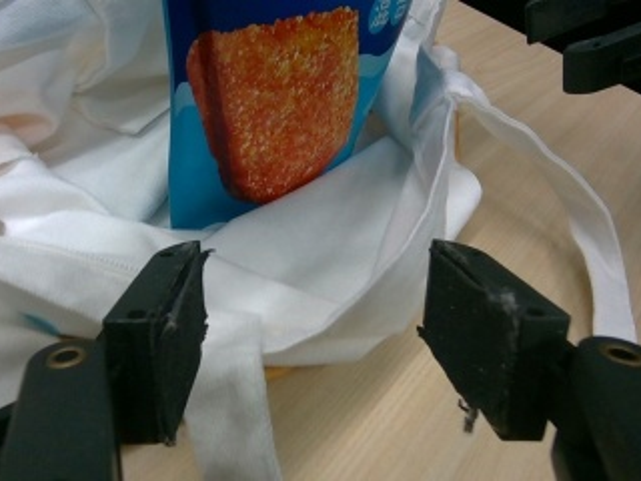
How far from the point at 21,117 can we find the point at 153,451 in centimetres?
18.1

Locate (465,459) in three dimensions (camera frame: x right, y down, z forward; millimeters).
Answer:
(56, 86, 175)

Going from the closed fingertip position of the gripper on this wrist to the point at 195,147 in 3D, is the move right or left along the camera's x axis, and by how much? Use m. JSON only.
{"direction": "left", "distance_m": 0.049}

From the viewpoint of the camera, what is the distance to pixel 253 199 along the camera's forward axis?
201 mm

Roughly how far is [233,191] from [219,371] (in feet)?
0.281

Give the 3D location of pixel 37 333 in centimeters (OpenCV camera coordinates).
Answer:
(-10.8, 3.6, 15.7)

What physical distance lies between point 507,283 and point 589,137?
360 millimetres

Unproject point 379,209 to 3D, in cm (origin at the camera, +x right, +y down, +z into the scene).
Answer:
(3.0, -1.6, 22.6)

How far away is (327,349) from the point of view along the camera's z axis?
17.1 cm

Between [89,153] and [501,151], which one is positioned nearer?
[89,153]

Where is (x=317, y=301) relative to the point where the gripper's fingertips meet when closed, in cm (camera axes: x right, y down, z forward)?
(-0.1, 1.7, 6.5)

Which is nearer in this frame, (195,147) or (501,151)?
(195,147)

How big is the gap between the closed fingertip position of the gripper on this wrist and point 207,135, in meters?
0.082

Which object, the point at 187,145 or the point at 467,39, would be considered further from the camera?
the point at 467,39

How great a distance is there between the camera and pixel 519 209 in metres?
0.288

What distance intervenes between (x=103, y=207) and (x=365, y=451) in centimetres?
15.7

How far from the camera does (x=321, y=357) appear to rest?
17.1 centimetres

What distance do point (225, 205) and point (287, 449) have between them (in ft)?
0.344

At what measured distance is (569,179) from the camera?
0.937ft

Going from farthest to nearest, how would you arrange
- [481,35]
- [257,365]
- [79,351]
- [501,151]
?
[481,35] > [501,151] > [257,365] > [79,351]

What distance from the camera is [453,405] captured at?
18.8cm

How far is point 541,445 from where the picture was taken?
18.8 cm

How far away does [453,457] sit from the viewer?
17.4 centimetres

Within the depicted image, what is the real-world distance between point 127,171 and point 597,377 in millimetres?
219

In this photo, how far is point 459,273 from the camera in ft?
0.289

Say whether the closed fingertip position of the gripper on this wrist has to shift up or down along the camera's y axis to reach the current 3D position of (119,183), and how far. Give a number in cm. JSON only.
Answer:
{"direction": "up", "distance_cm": 3.7}

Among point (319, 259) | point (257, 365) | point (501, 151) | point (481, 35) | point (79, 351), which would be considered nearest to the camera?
point (79, 351)
